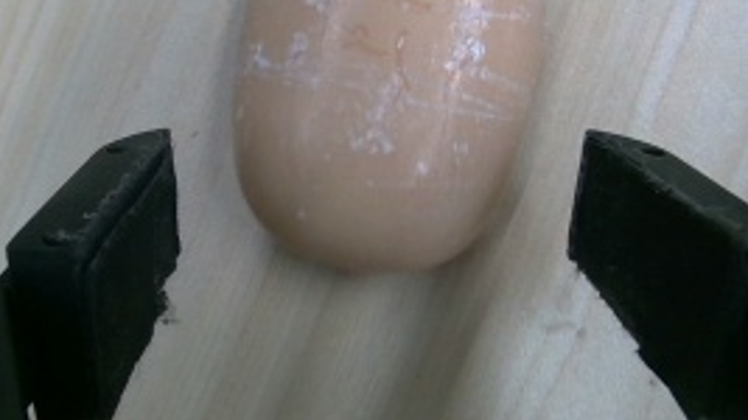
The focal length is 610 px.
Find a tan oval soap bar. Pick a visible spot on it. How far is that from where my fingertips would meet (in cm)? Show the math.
Where the fingertips would meet: at (374, 172), depth ≈ 11.4 cm
Tan oval soap bar: at (393, 32), depth ≈ 10.9 cm
Forward = object depth - fingertip depth = 10.9 - 11.4 = -0.5 cm
Right of the fingertips ≈ 0.3 cm
Down from the fingertips ≈ -2.5 cm
Straight-line distance = √(forward² + right² + down²) = √((-0.5)² + 0.3² + (-2.5)²) = 2.6 cm
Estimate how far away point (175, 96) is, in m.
0.141
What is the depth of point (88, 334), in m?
0.066
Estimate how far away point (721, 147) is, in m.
0.129
